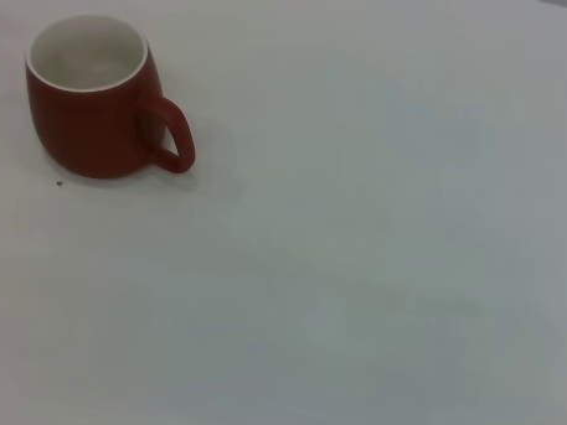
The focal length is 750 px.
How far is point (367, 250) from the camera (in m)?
0.571
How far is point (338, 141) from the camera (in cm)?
62.4
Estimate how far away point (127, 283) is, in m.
0.539
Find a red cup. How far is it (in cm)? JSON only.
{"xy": [96, 109], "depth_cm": 51.8}
